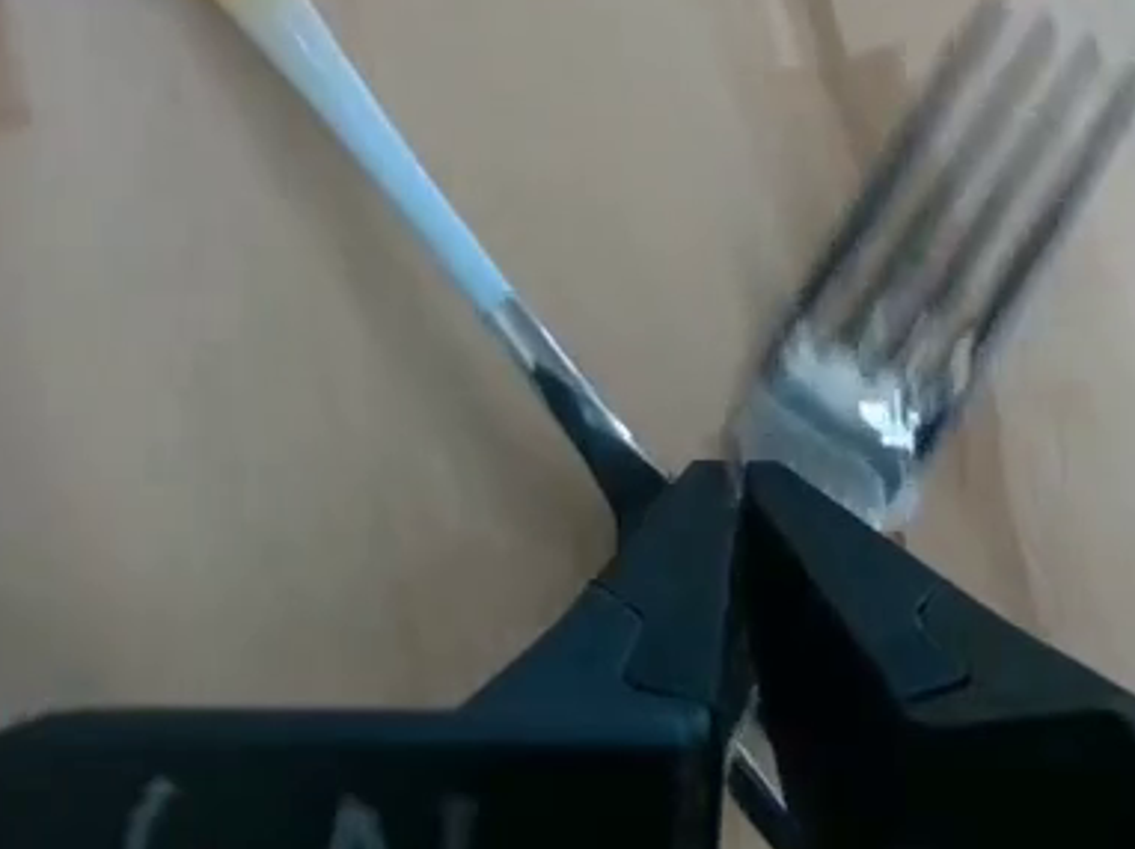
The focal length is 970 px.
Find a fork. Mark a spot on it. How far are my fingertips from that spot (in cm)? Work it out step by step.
Where the fingertips would meet: pixel (757, 508), depth ≈ 10.9 cm
Fork: pixel (952, 191), depth ≈ 13.1 cm
Forward = object depth - fingertip depth = 13.1 - 10.9 = 2.2 cm
Right of the fingertips ≈ 2.9 cm
Down from the fingertips ≈ -3.9 cm
Straight-line distance = √(forward² + right² + down²) = √(2.2² + 2.9² + (-3.9)²) = 5.3 cm
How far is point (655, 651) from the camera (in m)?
0.065
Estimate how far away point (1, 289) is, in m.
0.114
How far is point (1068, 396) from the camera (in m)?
0.128
